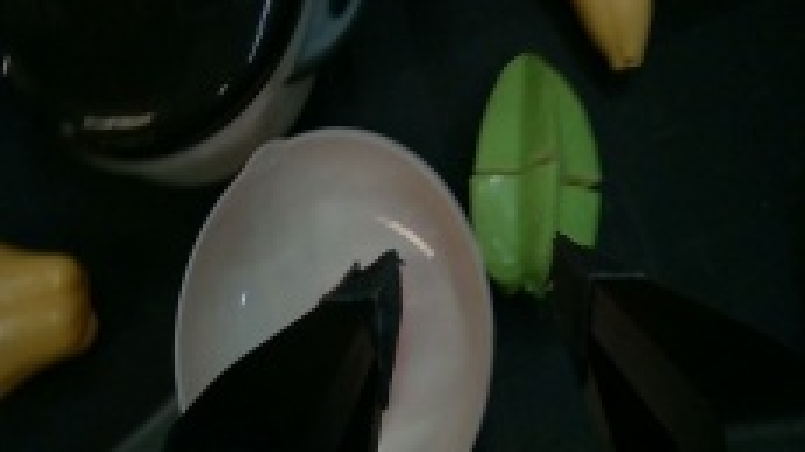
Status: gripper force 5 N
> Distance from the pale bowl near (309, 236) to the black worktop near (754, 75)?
20.8 centimetres
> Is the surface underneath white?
No, the surface is dark, close to black.
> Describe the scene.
A pale, shiny oval bowl sits on a dark surface beside a green, ridged object with a crack or cut across it. A pot-like container with a dark, glossy top is at the upper left, and yellowish objects show at the left and top right edges. Two dark gripper fingers reach in from the bottom.
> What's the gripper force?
The gripper force is 5 N.
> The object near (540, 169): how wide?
5.0 centimetres
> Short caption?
Gripper over a pale bowl and green ridged object
